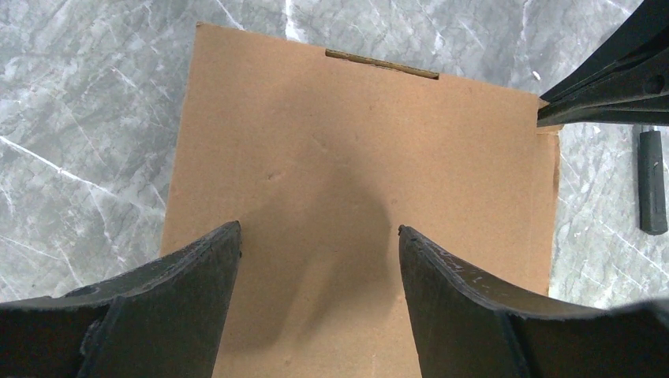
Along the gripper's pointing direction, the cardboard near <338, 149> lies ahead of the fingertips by 35 mm.
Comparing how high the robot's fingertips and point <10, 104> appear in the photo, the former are lower.
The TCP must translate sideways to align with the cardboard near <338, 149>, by 8 mm to the right.
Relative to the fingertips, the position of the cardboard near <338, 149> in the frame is higher.
